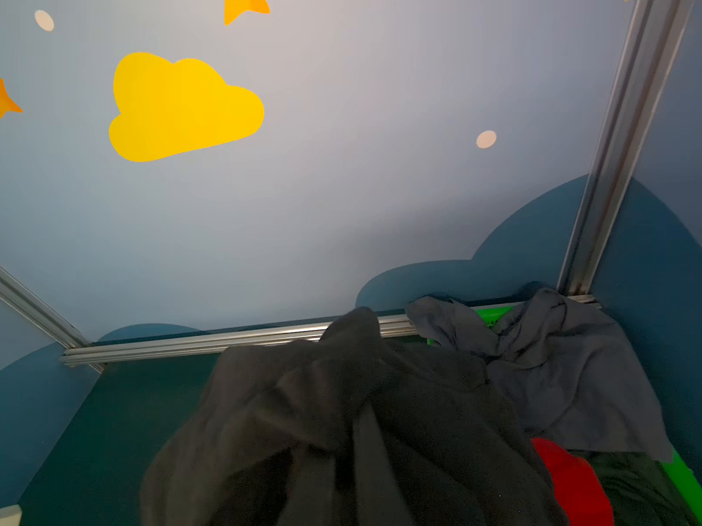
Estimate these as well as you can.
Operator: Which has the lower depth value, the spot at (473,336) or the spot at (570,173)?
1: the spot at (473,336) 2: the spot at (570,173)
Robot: 2: the spot at (570,173)
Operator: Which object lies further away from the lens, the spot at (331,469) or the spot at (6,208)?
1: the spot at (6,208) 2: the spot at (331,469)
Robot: 1: the spot at (6,208)
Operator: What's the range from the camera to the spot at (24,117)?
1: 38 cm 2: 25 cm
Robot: 1: 38 cm
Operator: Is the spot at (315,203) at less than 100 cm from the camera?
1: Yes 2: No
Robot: 1: Yes
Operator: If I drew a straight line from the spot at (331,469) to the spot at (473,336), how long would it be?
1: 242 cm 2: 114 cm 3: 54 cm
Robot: 3: 54 cm
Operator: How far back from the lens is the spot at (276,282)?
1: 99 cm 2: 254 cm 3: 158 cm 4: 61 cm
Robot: 4: 61 cm
